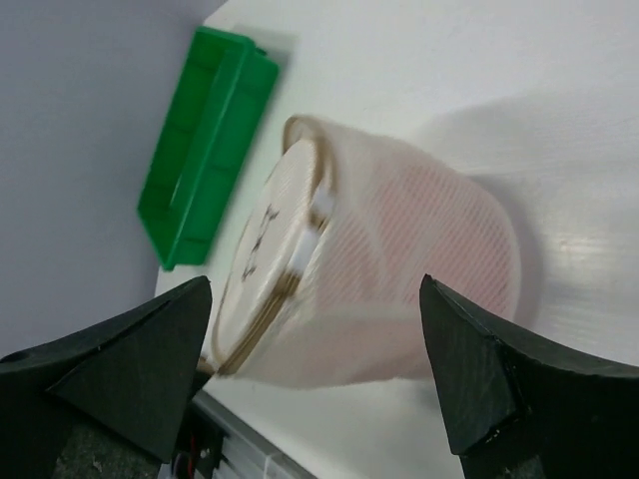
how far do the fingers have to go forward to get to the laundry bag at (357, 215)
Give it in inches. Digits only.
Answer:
2.3
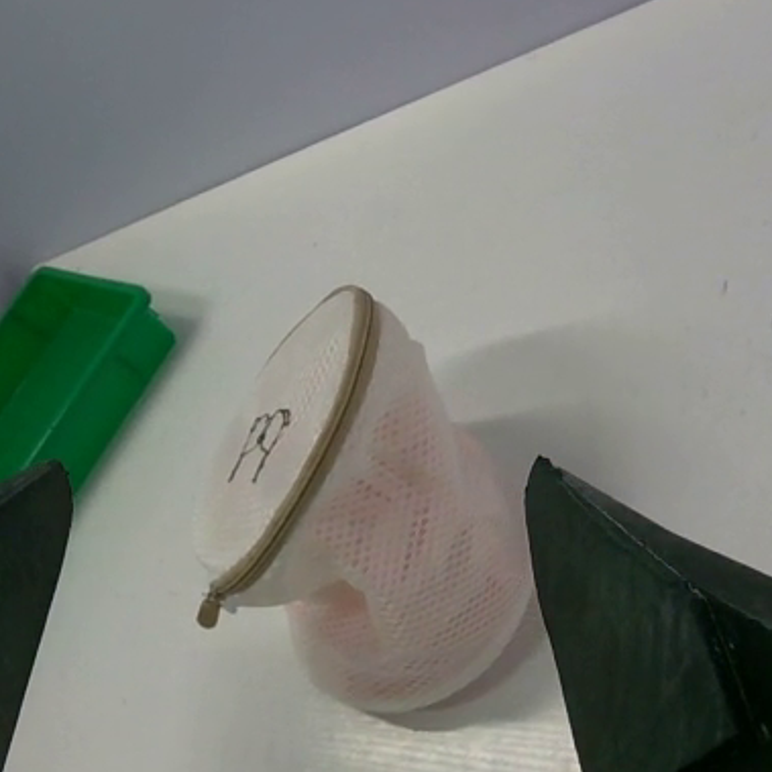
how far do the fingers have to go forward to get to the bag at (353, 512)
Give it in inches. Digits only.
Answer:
3.7
